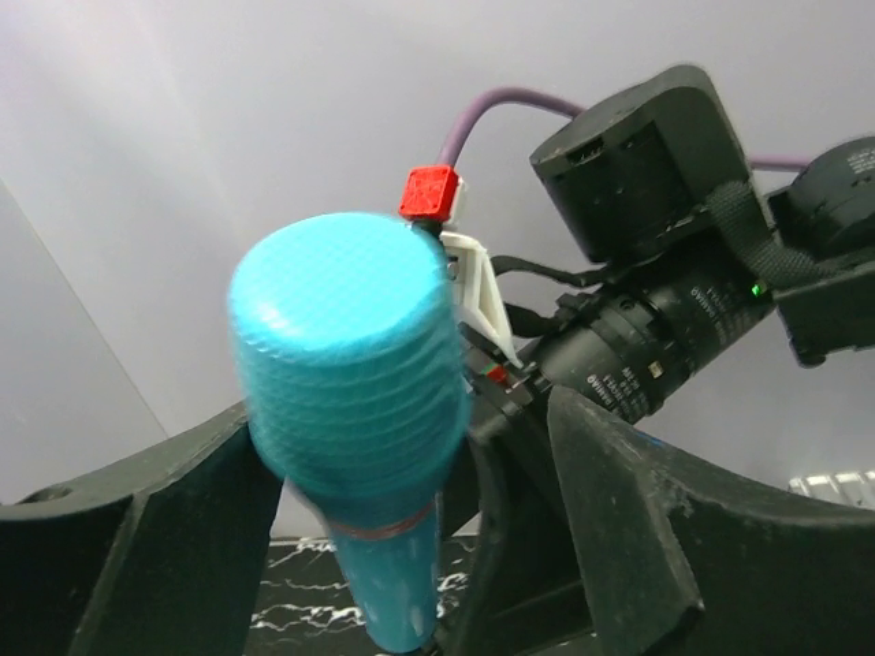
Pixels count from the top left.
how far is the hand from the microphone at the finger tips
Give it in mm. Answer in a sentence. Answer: It's 70 millimeters.
